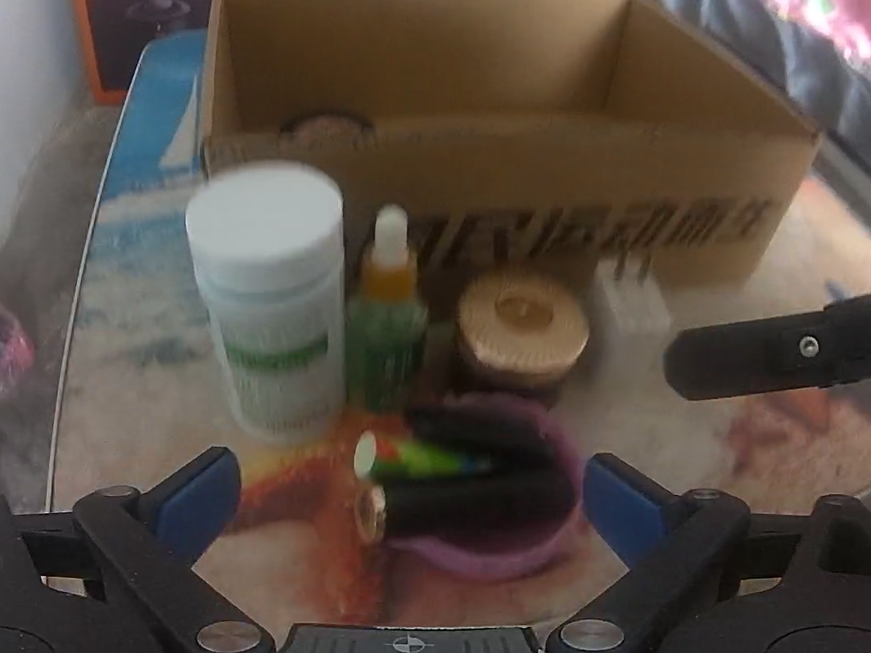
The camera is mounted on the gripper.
> If the dropper bottle at (384, 317) had been mistakenly moved to exactly where the gold-lidded jar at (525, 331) is, which way would it need to go back in the image, left or right?
left
> Taking x as the pixel column, increasing rightward, which object would argmax over x return: the dropper bottle at (384, 317) or the gold-lidded jar?
the gold-lidded jar
